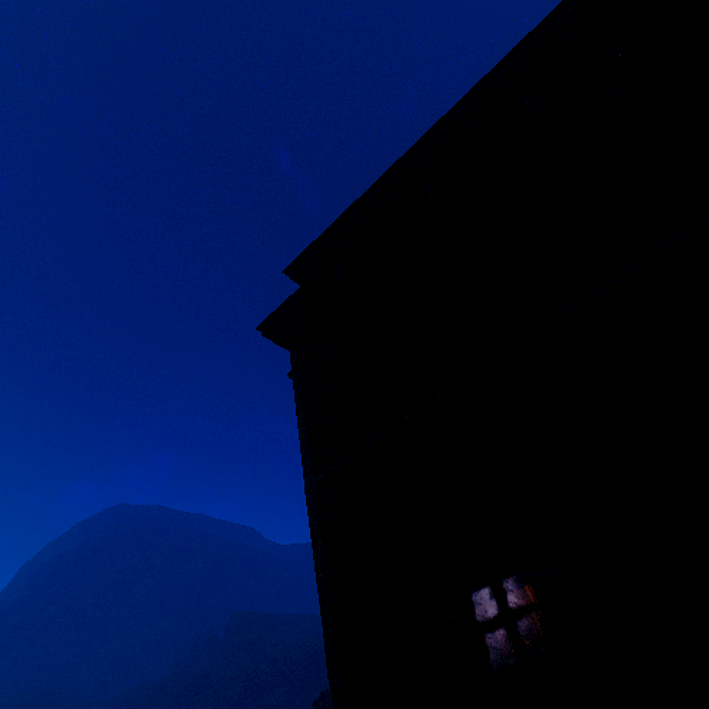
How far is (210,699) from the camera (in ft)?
175

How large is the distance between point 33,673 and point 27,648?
20.6 feet

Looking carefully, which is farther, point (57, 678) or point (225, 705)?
point (57, 678)

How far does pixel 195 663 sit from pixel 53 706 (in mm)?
18145

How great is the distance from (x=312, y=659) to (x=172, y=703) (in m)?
16.5

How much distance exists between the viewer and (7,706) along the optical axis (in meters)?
61.6

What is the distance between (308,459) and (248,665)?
6299 cm

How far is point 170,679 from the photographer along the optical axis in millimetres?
59152

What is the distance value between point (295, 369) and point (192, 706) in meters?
62.7

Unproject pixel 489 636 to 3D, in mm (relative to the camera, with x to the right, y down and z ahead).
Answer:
(1971, 4123, 7085)

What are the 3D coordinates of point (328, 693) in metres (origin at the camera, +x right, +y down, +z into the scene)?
(-1.54, 18.78, 26.88)

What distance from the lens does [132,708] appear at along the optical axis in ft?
187

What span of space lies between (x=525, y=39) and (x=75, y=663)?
104178mm

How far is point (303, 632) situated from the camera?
230 ft

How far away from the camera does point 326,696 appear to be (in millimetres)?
26839

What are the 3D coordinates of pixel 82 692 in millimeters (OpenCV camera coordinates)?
(-41628, 51128, 72754)

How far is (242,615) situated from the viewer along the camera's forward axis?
6741 centimetres

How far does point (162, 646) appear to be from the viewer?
80.7 metres

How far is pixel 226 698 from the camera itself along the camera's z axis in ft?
174
